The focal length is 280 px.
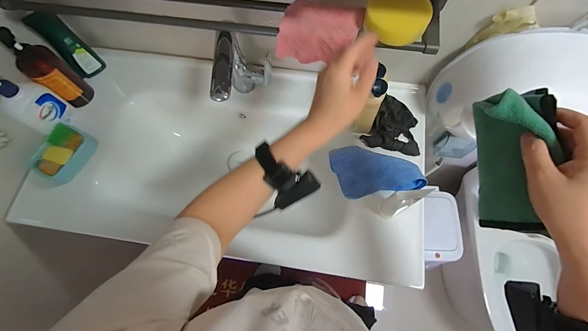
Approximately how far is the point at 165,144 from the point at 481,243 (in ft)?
3.83

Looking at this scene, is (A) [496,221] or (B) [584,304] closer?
(B) [584,304]

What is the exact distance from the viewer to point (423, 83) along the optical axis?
2.329 feet

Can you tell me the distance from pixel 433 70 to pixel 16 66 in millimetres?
941

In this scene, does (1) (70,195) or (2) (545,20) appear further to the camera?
(1) (70,195)

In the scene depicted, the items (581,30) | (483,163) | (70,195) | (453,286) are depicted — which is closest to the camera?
(483,163)

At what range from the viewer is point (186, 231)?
32.3 centimetres

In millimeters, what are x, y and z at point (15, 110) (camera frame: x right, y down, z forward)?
(-573, -113, 581)

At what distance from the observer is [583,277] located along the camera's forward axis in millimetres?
259

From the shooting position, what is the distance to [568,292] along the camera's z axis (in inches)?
11.01

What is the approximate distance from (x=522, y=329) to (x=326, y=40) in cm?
46.0

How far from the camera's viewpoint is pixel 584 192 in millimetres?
258

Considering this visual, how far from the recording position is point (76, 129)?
682 millimetres

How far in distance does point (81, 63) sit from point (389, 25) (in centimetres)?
74.8

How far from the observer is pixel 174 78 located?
2.556 feet

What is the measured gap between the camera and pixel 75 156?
662 millimetres

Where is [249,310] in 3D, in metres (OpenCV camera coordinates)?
(-0.043, 0.140, 0.278)

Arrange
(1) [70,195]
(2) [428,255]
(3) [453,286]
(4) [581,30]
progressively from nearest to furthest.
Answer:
(4) [581,30]
(1) [70,195]
(2) [428,255]
(3) [453,286]

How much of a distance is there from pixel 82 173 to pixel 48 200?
0.09m

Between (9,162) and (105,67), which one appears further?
(105,67)

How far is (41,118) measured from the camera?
628mm

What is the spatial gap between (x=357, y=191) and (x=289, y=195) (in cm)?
27.7

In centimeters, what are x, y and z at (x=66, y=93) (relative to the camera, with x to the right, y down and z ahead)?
(-54.1, -17.1, 67.1)
